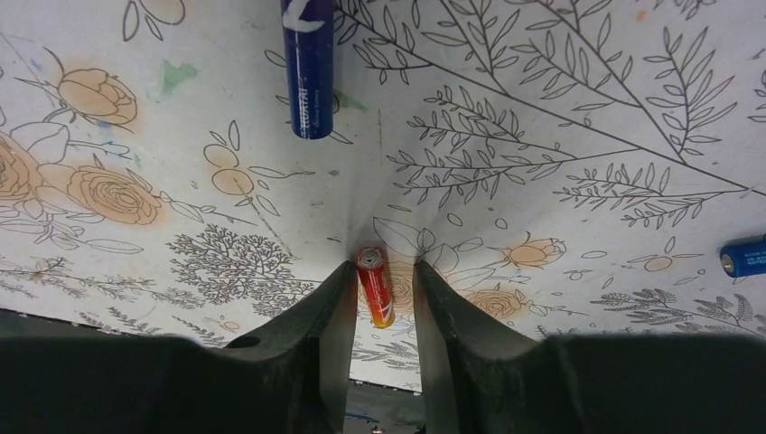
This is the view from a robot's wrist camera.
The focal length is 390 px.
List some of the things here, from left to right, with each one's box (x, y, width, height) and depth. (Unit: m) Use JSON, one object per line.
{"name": "blue battery", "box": [281, 0, 52, 139], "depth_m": 0.075}
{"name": "red and orange battery", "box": [355, 247, 40, 81], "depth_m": 0.140}

